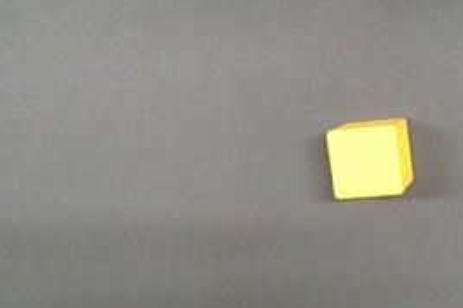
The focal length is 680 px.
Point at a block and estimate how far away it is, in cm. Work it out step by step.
Pixel: (368, 152)
Opposite edges: (331, 163), (409, 155)
Apparent span = √((409 − 331)² + (163 − 155)²) = 78 px
Physical span ≈ 5.6 cm
Distance = focal length × physical span / apparent span = 680 × 5.6 / 78 = 48.8 cm
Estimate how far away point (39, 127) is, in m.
0.57
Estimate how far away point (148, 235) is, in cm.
56.5
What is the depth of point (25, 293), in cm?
59.4
